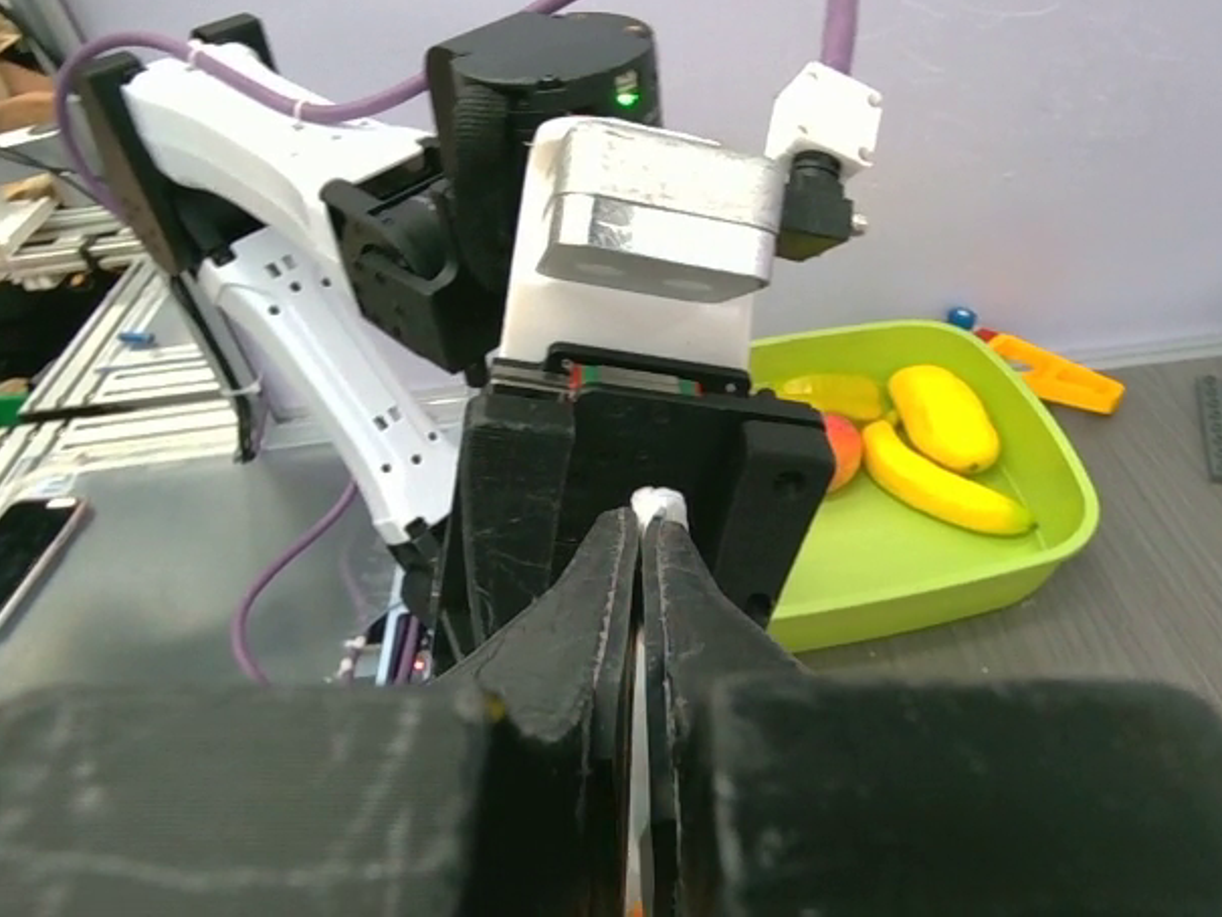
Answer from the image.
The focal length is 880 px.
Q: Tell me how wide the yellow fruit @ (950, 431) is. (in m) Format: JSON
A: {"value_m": 0.064}
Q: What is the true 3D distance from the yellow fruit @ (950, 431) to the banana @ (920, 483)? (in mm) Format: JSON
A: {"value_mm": 52}
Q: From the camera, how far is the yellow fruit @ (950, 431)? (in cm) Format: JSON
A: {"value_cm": 68.8}
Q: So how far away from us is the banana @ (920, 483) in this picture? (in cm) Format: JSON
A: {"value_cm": 67.2}
